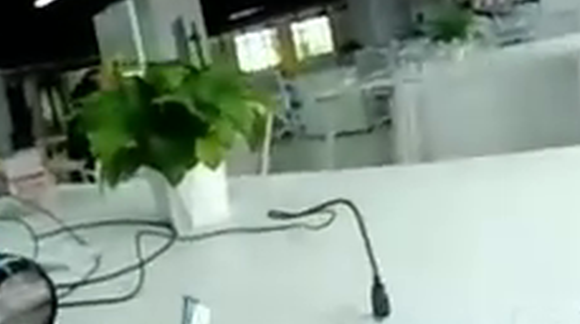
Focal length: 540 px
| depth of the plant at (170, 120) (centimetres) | 91 |
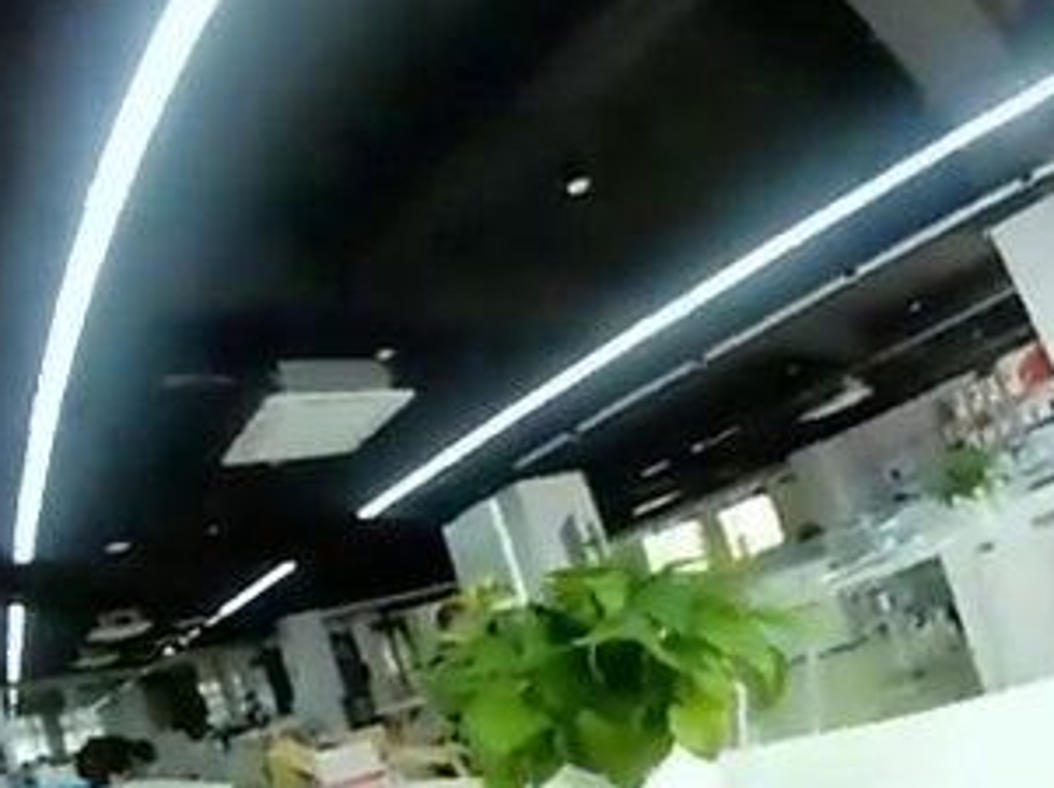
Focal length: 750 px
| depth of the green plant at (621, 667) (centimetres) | 63 |
